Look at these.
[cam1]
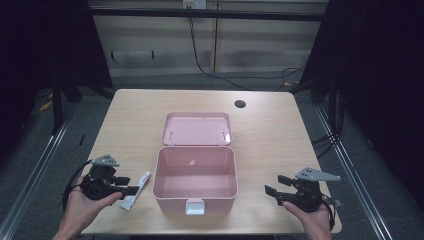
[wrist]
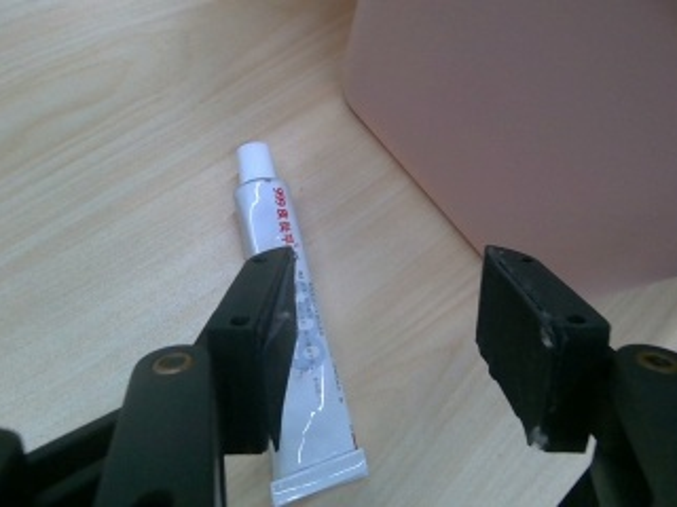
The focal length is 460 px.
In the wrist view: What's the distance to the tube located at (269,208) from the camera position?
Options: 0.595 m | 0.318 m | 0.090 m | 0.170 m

0.170 m

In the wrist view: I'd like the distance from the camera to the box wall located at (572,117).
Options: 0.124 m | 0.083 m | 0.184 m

0.124 m

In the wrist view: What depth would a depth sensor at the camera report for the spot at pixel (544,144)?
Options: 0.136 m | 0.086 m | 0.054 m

0.136 m

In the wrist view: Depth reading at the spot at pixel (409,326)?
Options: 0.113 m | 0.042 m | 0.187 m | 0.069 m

0.187 m

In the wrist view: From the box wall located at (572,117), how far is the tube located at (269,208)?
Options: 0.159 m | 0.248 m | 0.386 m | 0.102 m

0.102 m

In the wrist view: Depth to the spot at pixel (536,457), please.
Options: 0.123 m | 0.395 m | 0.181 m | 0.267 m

0.181 m

